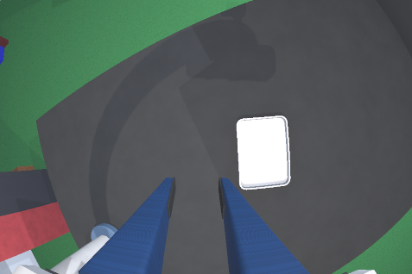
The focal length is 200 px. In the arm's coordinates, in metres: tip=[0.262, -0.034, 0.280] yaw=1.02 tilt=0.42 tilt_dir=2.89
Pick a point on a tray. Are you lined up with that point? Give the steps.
Tray: at (263, 152)
Going straight down, the gripper lands at: (215, 156)
Gap right in the image ≈ 0.092 m
Gap up in the image ≈ 0.005 m
Image right, in the arm's axes = (cos(yaw), sin(yaw)) = (cos(1.02), sin(1.02)) = (0.523, 0.852)
Image up, in the arm's axes = (-sin(yaw), cos(yaw)) = (-0.852, 0.523)
Move = gap right · image right + gap up · image up = 0.092 · (0.523, 0.852) + 0.005 · (-0.852, 0.523) = (0.044, 0.081) m
New position = tip + move = (0.262, -0.034) + (0.044, 0.081) = (0.306, 0.047) m
Distance to move = √(0.044² + 0.081²) = 0.092 m
Lined up (within 0.02 m)? 0.092 ≥ 0.02, so no
